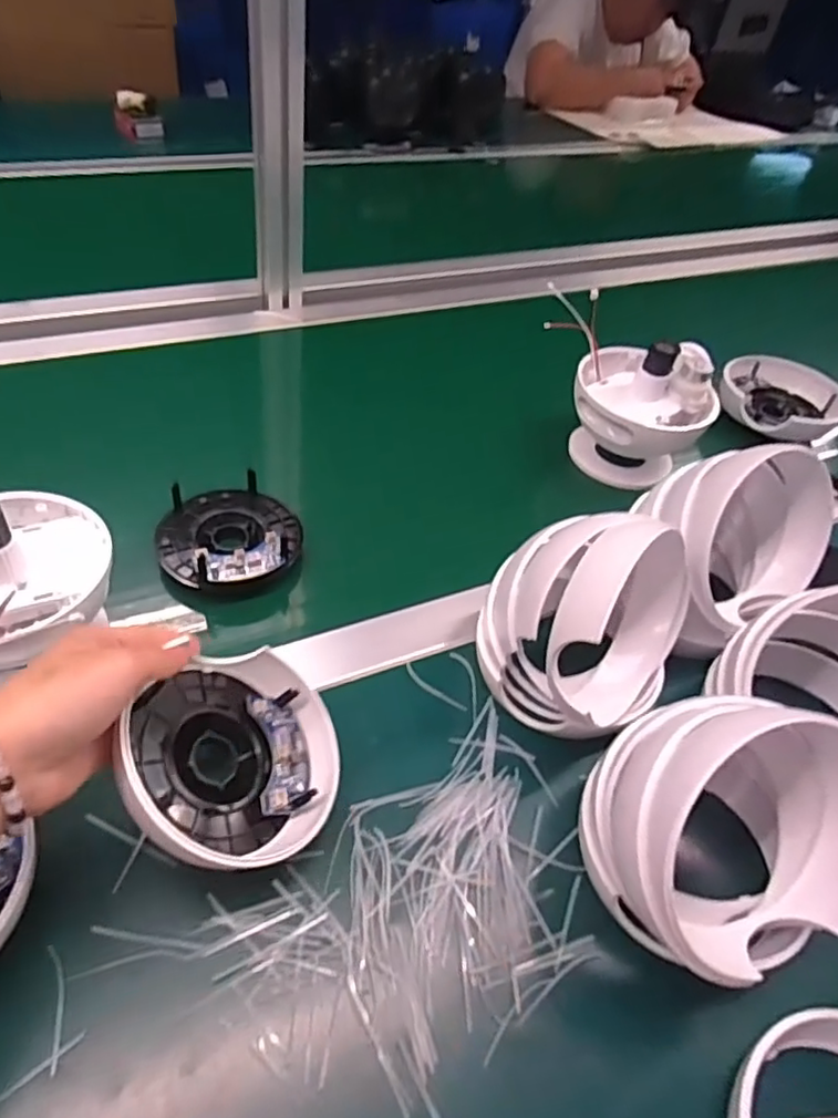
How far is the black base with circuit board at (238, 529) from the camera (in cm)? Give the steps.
Edges: (154, 534), (303, 534)
Real size ~ 10.7 cm
Size in the image = 303 - 154 = 149 px
Focal length ~ 670 px
Distance = focal length * real size / size in the image = 670 * 10.7 / 149 = 48.1 cm
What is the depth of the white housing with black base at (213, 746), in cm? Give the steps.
Edges: (113, 759), (340, 759)
Real size ~ 11.9 cm
Size in the image = 340 - 113 = 227 px
Distance = focal length * real size / size in the image = 670 * 11.9 / 227 = 35.1 cm
